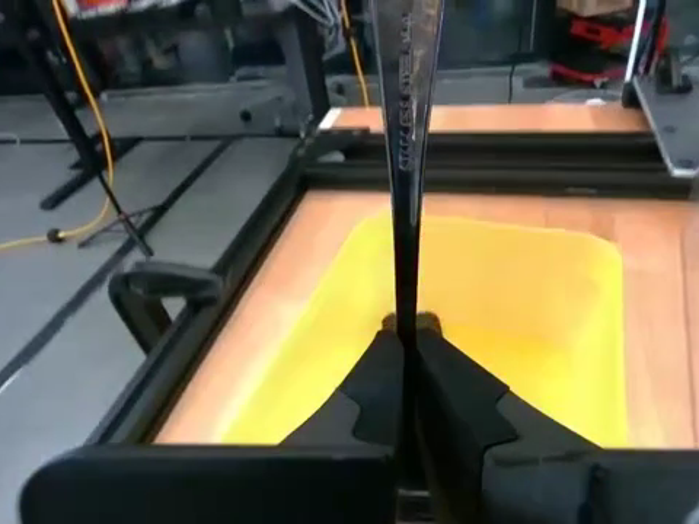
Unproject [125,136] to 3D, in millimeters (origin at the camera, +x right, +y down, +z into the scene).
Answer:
(-1356, -765, 2885)

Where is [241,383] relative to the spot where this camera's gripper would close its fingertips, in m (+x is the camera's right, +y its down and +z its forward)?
(-0.072, 0.047, 0.151)

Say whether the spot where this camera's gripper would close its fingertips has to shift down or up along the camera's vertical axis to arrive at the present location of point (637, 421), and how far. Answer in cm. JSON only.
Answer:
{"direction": "down", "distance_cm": 5.3}

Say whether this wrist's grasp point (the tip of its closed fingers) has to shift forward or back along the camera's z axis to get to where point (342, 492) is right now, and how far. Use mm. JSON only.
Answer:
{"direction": "back", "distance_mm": 74}

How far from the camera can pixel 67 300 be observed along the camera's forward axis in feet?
5.76

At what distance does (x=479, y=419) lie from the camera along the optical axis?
0.06 metres

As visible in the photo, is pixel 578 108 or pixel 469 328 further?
pixel 578 108

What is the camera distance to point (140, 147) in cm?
275.5

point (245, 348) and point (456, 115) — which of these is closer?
point (245, 348)

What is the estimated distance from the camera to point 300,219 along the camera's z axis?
376 mm

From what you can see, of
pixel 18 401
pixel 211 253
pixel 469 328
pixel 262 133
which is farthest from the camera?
pixel 262 133

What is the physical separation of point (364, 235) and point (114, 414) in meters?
0.16

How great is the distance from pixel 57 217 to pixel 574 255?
2.54 meters

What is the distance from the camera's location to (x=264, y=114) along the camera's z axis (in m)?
2.81

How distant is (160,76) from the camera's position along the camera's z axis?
321.9 cm

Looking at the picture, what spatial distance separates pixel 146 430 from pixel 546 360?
0.21 meters

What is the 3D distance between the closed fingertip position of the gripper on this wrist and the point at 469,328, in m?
0.16

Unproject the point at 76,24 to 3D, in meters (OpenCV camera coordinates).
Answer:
(-0.961, -0.839, 1.674)

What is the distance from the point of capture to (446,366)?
0.08 meters

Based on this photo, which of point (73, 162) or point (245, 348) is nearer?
point (245, 348)

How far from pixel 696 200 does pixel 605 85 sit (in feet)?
8.11

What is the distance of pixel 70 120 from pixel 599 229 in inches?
104.24

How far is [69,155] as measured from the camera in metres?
2.83

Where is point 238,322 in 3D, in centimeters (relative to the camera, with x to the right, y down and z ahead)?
(-6.9, 3.8, 29.6)

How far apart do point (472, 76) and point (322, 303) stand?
10.032ft

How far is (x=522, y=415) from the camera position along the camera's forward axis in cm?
6.5

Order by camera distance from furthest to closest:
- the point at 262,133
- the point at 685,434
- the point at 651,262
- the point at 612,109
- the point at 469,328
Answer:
the point at 262,133 → the point at 612,109 → the point at 651,262 → the point at 469,328 → the point at 685,434
